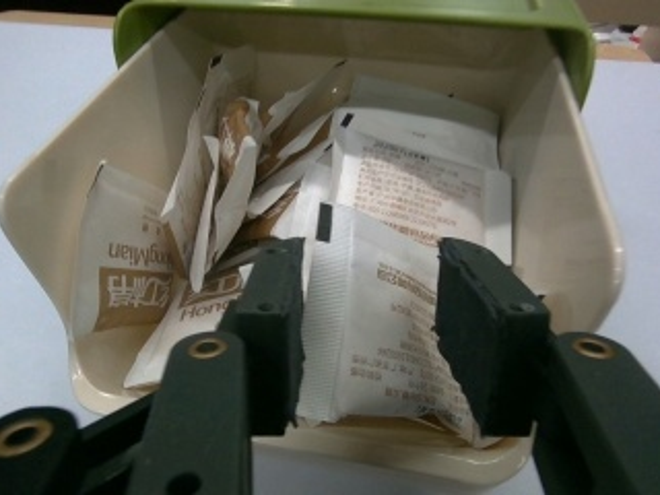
Q: Find the depth of the white sachet at (368,310).
A: about 11.8 centimetres
Q: How far is the white sachet at (368,310) to the spot at pixel (238,359)?
A: about 5.8 centimetres
Q: Which is the more faraway one, the spot at pixel (397,399) or the spot at pixel (291,97)?
A: the spot at pixel (291,97)
Q: What depth would a depth sensor at the camera report for the spot at pixel (430,252)?
A: about 13.6 centimetres
Q: Checking: how far is the spot at pixel (397,399) from the spot at pixel (430,252)?
A: about 4.4 centimetres
